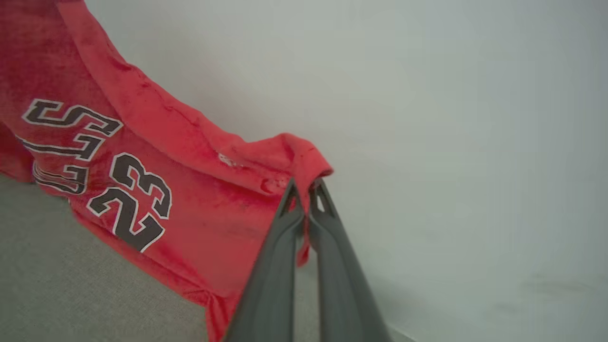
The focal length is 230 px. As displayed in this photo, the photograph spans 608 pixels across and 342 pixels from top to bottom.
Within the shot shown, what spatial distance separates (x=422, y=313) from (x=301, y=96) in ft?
1.574

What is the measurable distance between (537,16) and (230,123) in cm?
34.1

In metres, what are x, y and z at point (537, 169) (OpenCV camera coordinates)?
(0.247, 0.003, 0.233)

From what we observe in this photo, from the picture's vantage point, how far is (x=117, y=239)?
0.849 feet

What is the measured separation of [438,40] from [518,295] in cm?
40.0

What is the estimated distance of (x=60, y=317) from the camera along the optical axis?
0.611ft

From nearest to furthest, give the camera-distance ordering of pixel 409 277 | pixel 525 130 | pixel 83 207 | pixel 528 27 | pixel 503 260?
pixel 528 27 → pixel 525 130 → pixel 83 207 → pixel 503 260 → pixel 409 277

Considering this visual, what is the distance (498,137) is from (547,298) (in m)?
0.299

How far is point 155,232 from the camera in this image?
0.258 metres

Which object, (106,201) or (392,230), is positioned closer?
(106,201)

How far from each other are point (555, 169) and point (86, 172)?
0.505 meters

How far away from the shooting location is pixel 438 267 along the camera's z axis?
0.366 meters

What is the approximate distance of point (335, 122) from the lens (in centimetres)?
28.2

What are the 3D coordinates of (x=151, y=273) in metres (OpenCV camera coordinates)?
(-0.167, 0.118, 0.251)

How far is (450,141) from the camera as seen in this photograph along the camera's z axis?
0.249m

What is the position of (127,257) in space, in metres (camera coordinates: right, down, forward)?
(-0.197, 0.101, 0.255)

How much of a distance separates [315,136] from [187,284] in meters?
0.228

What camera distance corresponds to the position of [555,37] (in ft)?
0.582

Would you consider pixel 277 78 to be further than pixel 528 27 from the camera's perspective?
Yes

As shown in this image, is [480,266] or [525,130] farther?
[480,266]

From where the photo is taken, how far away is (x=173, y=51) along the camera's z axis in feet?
0.998

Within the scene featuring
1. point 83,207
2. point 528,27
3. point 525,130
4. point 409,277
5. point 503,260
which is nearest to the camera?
point 528,27

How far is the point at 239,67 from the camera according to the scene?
0.928 ft
